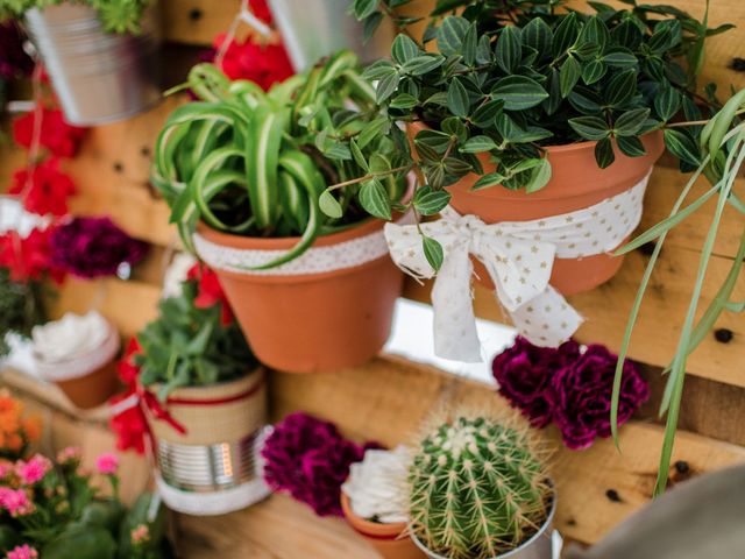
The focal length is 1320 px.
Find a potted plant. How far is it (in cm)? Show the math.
Location: (278, 204)
Edges: (248, 83), (341, 365)
Size in pixels = √((341 - 248)² + (365 - 83)²) = 297 px
Actual size ≈ 18.9 cm
Distance from the camera = focal length × actual size / size in pixels = 1320 × 18.9 / 297 = 84.0 cm
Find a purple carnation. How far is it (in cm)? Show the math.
Location: (310, 461)
Edges: (279, 423), (342, 515)
Size in pixels = √((342 - 279)² + (515 - 423)²) = 112 px
Actual size ≈ 8.1 cm
Distance from the camera = focal length × actual size / size in pixels = 1320 × 8.1 / 112 = 95.5 cm
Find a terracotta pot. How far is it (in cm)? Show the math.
Location: (559, 199)
Edges: (461, 213), (647, 171)
Size in pixels = √((647 - 461)² + (213 - 171)²) = 191 px
Actual size ≈ 10.7 cm
Distance from the camera = focal length × actual size / size in pixels = 1320 × 10.7 / 191 = 73.9 cm
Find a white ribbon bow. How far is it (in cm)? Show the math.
Location: (509, 268)
Edges: (432, 291), (637, 224)
Size in pixels = √((637 - 432)² + (291 - 224)²) = 216 px
Actual size ≈ 12.5 cm
Distance from the camera = focal length × actual size / size in pixels = 1320 × 12.5 / 216 = 76.4 cm
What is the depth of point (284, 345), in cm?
87.9
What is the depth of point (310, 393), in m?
1.04
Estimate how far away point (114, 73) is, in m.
0.98
